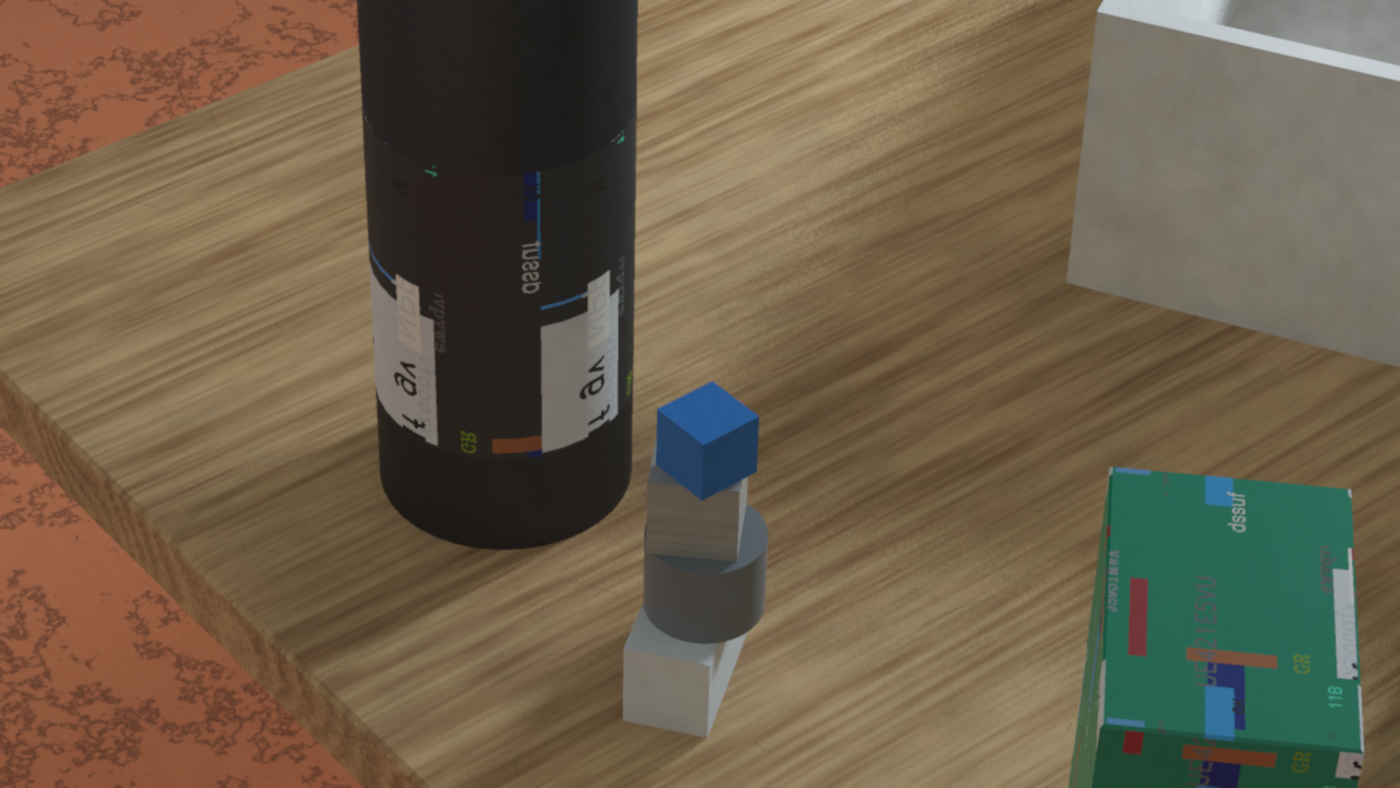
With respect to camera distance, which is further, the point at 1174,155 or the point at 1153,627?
the point at 1174,155

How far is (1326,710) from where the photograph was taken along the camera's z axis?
2.705ft

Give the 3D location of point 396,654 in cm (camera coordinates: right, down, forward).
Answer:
(-9.9, 8.5, 109.2)

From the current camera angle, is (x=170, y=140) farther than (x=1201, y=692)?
Yes

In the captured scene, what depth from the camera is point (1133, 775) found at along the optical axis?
828 millimetres

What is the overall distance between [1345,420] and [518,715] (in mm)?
330

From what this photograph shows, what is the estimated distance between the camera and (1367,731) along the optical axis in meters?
1.074

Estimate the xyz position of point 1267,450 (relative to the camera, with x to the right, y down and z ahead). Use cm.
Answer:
(20.1, 2.0, 118.3)

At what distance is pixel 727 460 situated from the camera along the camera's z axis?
39.99 inches

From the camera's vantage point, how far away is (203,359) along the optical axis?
3.971 feet

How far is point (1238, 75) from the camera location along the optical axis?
1.176 meters

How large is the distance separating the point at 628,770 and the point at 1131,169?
315 mm

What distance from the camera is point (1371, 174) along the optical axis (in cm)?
117.9

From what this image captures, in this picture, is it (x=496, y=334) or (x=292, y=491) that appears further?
(x=292, y=491)

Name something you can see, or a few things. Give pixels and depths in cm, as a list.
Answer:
- cube [707,440]: 100.6 cm

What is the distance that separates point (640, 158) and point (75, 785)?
83.3 cm

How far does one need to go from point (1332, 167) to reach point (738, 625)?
29.3cm

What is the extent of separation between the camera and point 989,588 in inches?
44.22
